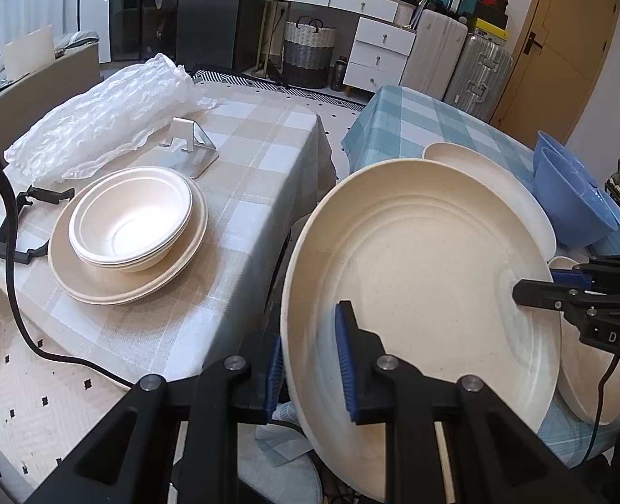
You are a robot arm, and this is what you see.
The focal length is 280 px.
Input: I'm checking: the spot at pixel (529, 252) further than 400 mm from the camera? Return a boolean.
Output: False
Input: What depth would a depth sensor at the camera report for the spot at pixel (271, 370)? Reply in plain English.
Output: 80 mm, roughly.
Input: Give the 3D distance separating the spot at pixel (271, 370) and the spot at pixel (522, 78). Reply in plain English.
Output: They're about 3082 mm apart.
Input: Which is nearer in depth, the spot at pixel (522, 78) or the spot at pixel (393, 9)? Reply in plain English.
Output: The spot at pixel (393, 9) is nearer the lens.
